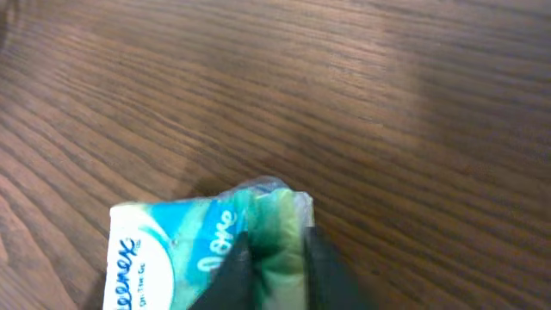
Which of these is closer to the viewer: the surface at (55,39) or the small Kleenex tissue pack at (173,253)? small Kleenex tissue pack at (173,253)
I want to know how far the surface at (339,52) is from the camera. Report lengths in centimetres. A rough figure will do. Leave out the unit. 13
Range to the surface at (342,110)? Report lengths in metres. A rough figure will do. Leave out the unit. 0.12
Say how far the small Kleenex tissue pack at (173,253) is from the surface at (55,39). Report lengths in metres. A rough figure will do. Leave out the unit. 0.20
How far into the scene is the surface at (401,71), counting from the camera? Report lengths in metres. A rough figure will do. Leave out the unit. 0.12
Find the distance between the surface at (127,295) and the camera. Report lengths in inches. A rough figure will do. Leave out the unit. 3
